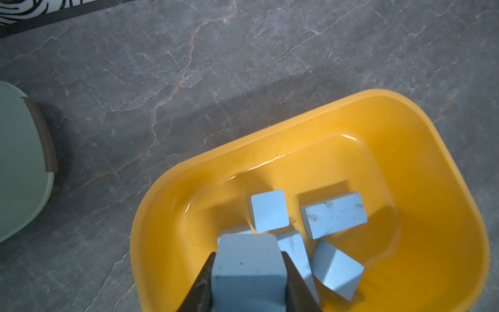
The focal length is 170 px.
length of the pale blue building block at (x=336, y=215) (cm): 6.2
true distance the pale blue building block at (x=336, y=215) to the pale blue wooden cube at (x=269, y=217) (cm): 7.2
